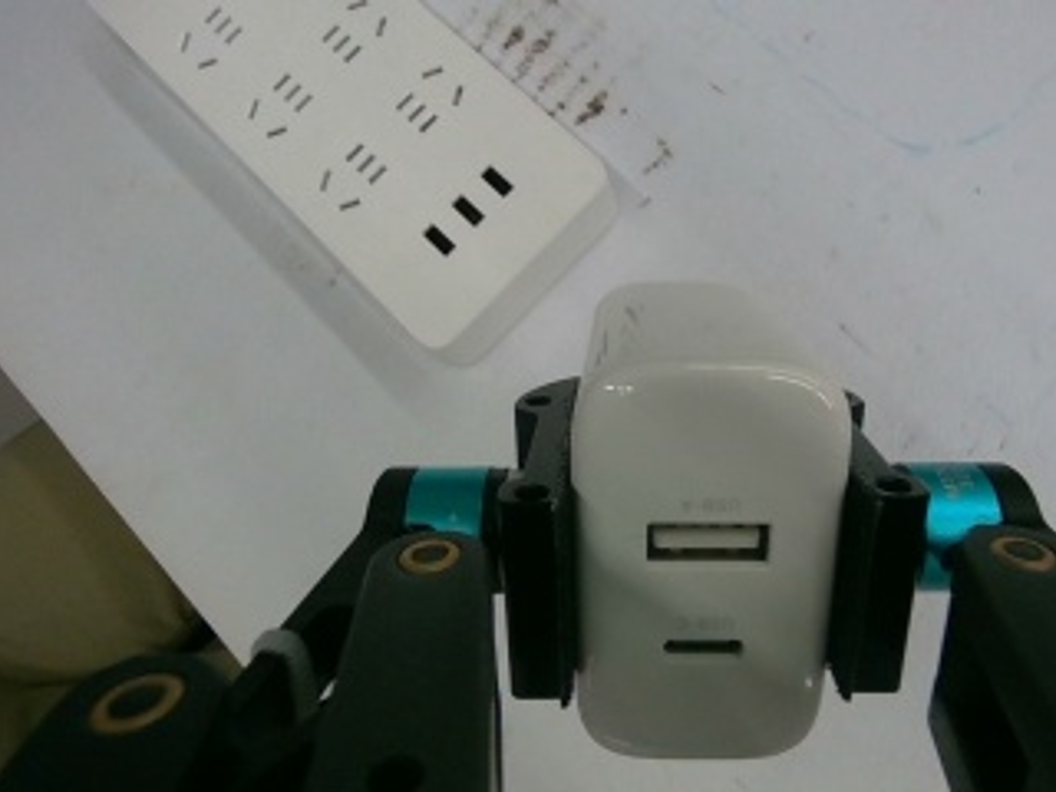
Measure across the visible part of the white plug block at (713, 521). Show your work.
Physical size ≈ 2.9 cm
Opposite edges: (579, 521), (836, 521)
Size in pixels = 836 − 579 = 257 px
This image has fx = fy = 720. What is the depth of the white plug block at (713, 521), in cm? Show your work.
Distance = focal length × physical size / size in pixels = 720 × 2.9 / 257 = 8.1 cm
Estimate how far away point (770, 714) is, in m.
0.088
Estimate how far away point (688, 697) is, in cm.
8.7
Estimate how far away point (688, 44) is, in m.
0.274
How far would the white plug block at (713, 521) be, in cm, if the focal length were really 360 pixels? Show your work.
Distance = focal length × physical size / size in pixels = 360 × 2.9 / 257 = 4.1 cm
